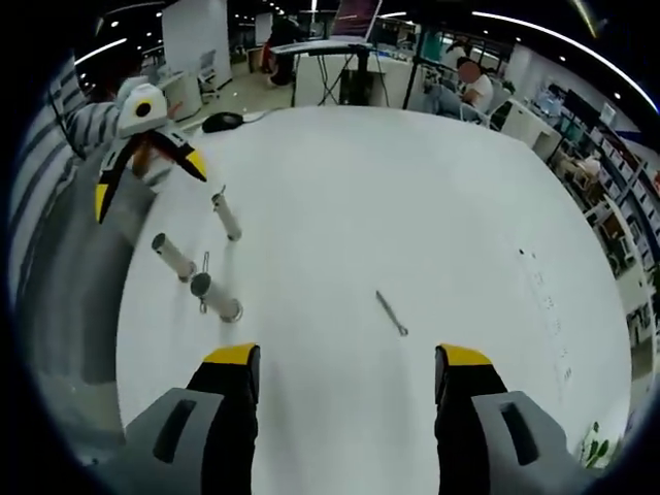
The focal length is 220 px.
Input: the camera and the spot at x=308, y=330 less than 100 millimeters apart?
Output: No.
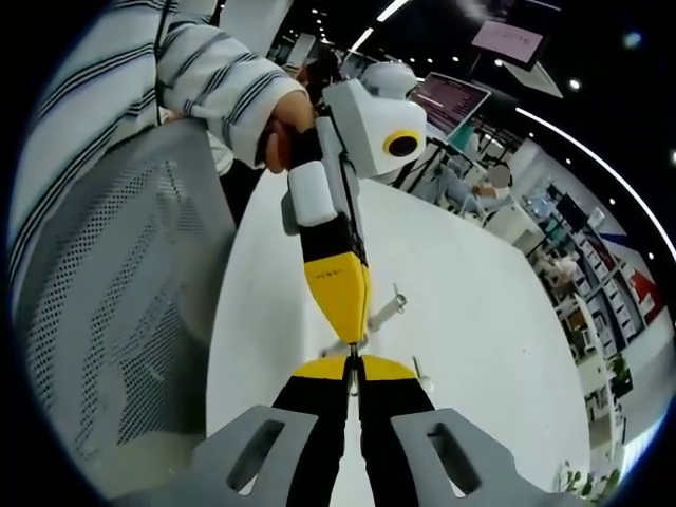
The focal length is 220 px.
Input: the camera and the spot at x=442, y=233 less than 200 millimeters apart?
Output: No.
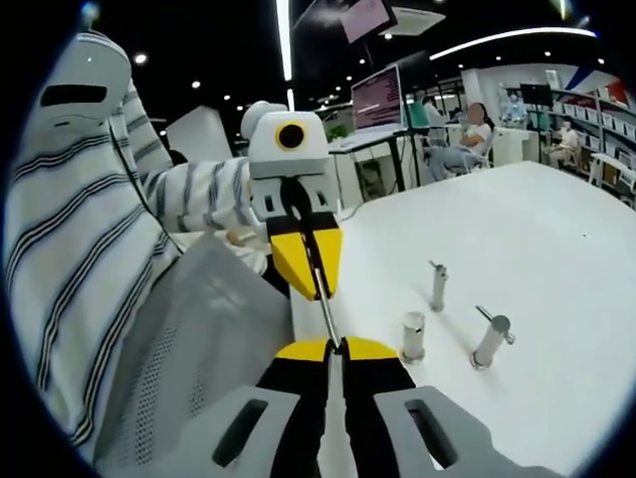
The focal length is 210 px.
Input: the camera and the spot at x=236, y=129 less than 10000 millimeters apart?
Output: Yes.
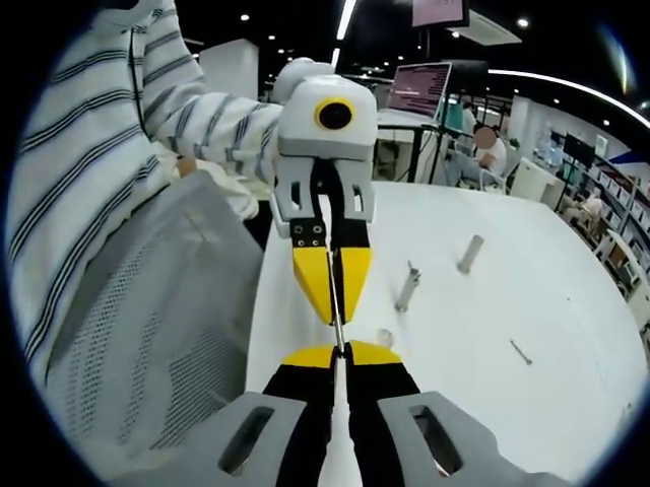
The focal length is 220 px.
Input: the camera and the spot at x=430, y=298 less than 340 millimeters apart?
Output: Yes.
